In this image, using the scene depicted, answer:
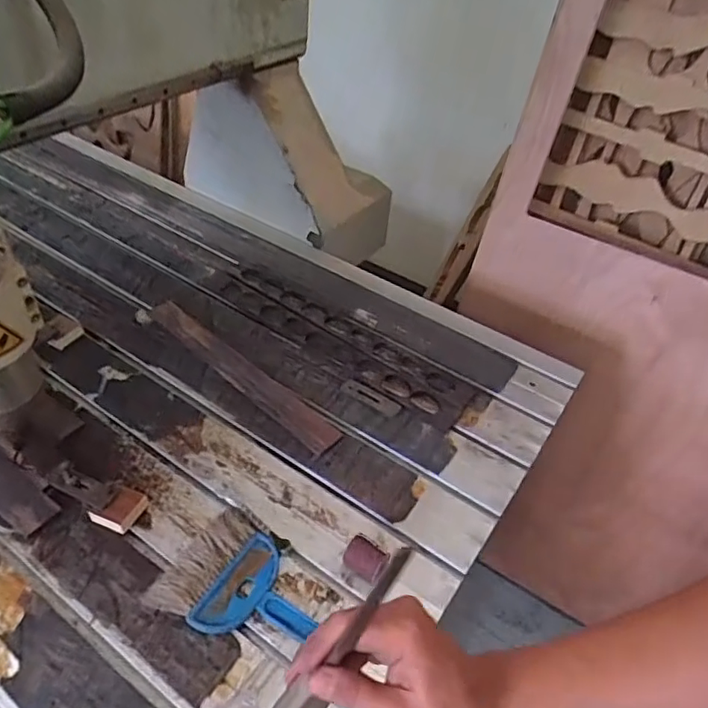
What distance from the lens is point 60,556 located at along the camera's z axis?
675mm

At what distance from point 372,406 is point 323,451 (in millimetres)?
113

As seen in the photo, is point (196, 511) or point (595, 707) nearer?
point (595, 707)

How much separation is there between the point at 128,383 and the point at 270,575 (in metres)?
0.387

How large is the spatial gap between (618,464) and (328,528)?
80.6 centimetres

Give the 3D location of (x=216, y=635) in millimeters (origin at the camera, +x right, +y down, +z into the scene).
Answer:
(-148, 302, 624)

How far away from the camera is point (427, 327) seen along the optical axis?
1.029 metres

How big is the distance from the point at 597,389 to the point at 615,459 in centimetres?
18.9

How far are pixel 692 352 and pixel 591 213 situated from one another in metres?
0.372

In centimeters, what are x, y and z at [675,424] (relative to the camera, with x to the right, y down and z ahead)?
(63.8, 14.0, 115.5)

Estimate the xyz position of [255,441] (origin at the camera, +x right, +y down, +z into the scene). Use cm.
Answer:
(-14.0, 12.4, 82.2)

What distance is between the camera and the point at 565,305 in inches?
45.67

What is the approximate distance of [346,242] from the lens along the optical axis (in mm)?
1408

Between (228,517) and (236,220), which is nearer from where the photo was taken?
(228,517)

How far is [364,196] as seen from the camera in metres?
1.286

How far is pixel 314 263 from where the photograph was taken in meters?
1.122

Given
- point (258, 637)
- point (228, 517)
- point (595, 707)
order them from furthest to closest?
1. point (228, 517)
2. point (258, 637)
3. point (595, 707)

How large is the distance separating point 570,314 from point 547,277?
3.40 inches

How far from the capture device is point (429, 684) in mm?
342

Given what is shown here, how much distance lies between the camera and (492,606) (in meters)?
1.444

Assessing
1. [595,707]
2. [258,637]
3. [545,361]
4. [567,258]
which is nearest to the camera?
[595,707]

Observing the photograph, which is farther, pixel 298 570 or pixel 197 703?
pixel 298 570

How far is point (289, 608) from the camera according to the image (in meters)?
0.649
